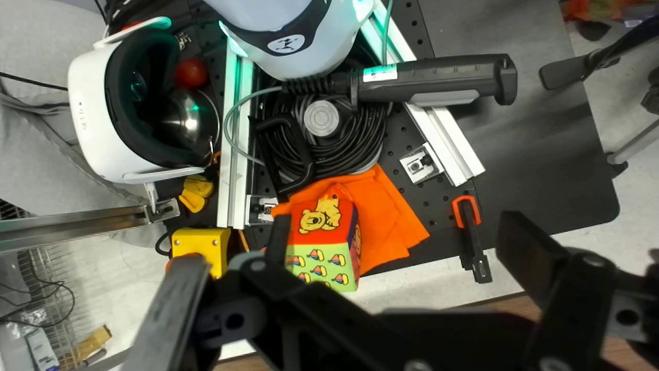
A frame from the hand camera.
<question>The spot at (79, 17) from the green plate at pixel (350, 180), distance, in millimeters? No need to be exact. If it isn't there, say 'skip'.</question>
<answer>skip</answer>
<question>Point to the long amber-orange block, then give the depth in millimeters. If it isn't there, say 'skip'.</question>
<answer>skip</answer>
